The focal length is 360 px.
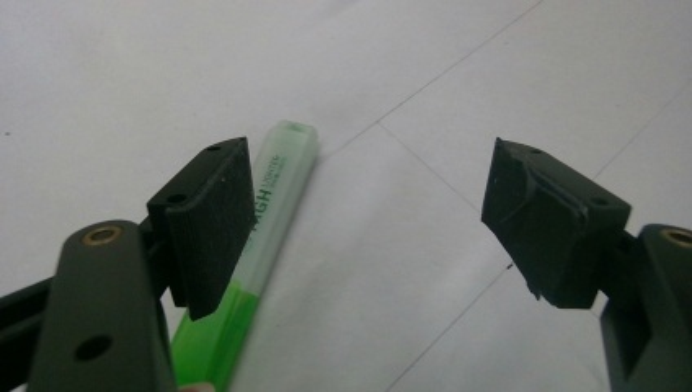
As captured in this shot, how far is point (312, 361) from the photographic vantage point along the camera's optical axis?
0.441 feet

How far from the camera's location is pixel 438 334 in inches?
5.39

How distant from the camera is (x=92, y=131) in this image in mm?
189

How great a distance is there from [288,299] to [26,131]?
173mm

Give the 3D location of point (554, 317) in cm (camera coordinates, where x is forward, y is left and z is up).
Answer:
(13.7, -8.1, -4.7)

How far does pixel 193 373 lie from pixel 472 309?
108 millimetres

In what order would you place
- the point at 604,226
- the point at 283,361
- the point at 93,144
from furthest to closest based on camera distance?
the point at 93,144
the point at 283,361
the point at 604,226

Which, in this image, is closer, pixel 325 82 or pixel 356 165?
pixel 356 165

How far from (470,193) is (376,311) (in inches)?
2.72

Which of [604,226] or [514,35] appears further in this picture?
[514,35]

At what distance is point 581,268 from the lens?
0.255ft

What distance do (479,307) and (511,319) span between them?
0.01 meters

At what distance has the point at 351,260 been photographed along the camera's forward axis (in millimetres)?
152

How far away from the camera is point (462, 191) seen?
0.538 feet

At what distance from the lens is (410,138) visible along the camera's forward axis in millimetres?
179

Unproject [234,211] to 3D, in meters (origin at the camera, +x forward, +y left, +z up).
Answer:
(0.097, 0.031, -0.004)

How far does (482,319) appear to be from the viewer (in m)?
0.14
